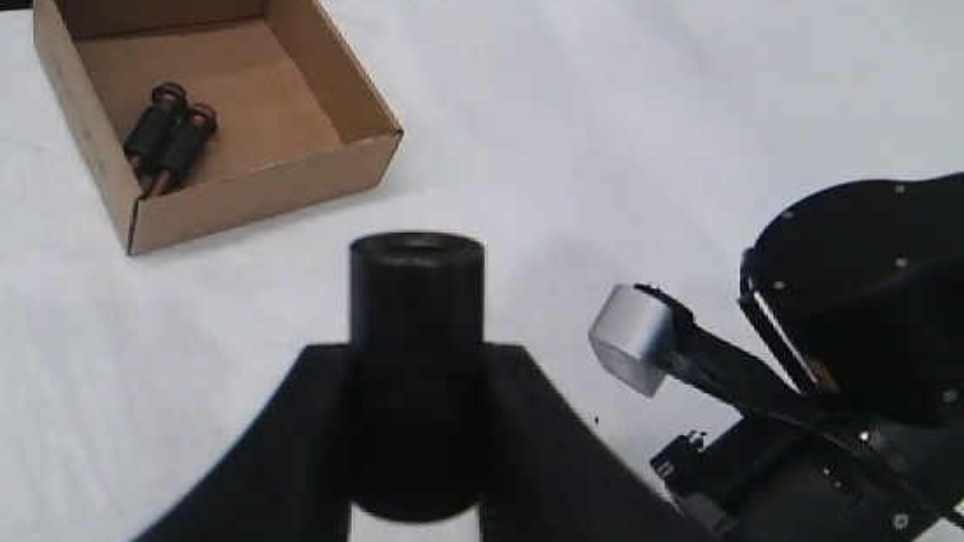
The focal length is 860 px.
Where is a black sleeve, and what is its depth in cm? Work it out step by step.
Position in the image: (417, 299)
Endpoints: (414, 231), (414, 521)
Size in pixels = 521 - 231 = 290 px
Real size: about 3.7 cm
Distance = focal length * real size / size in pixels = 860 * 3.7 / 290 = 11.0 cm
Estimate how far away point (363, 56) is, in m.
0.56
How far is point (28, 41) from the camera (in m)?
0.48
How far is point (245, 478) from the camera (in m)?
0.08
